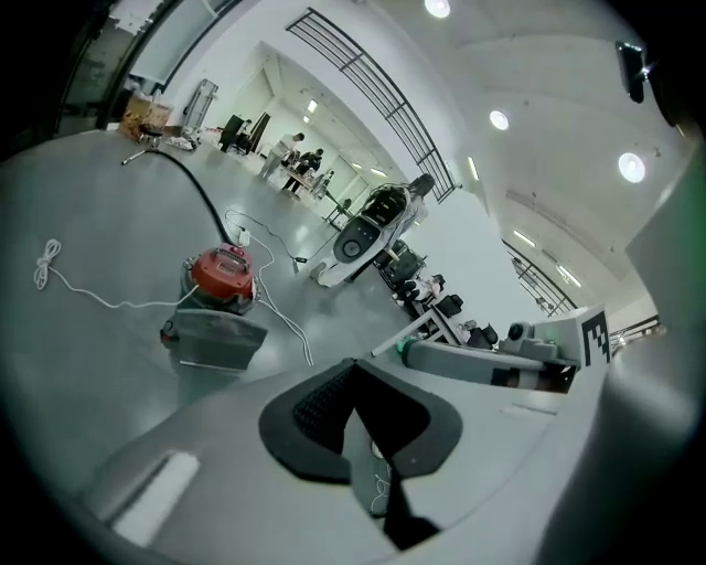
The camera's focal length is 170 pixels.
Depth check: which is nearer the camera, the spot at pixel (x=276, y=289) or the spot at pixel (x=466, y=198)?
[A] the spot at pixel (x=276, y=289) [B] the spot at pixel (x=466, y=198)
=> A
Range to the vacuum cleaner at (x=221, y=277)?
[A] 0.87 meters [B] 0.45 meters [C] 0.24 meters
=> B
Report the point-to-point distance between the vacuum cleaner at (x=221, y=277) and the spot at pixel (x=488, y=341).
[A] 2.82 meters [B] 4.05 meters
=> A
